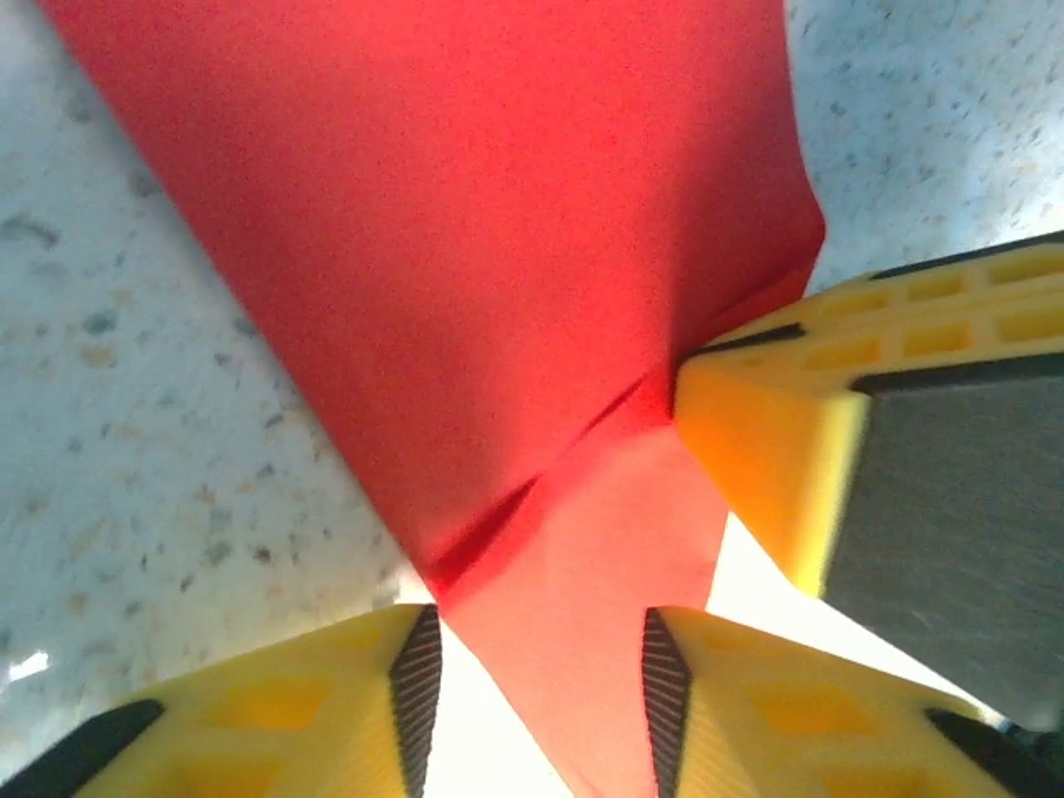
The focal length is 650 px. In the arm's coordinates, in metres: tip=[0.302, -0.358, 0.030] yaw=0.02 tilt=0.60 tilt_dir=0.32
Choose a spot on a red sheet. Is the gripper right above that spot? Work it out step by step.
Red sheet: pixel (477, 211)
Going straight down, the gripper lands at: (483, 578)
Offset right in the image ≈ 0.000 m
Offset up in the image ≈ 0.059 m
Image right, in the arm's axes = (cos(yaw), sin(yaw)) = (cos(0.02), sin(0.02)) = (1.000, 0.020)
Image up, in the arm's axes = (-sin(yaw), cos(yaw)) = (-0.020, 1.000)
Move = offset right * image right + offset up * image up = 0.000 * (1.000, 0.020) + 0.059 * (-0.020, 1.000) = (-0.001, 0.059) m
Target = tip + move = (0.302, -0.358) + (-0.001, 0.059) = (0.301, -0.299) m
Distance to move = sqrt((-0.001)^2 + 0.059^2) = 0.059 m
Lined up (within 0.02 m)? 0.059 >= 0.02, so no
